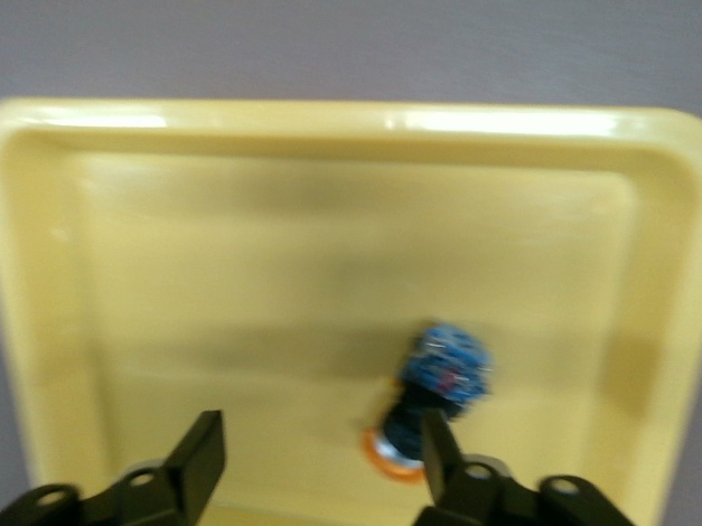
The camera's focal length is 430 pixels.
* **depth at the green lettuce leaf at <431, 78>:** can't see any green lettuce leaf
* **yellow tray position in the image:** <215, 254>
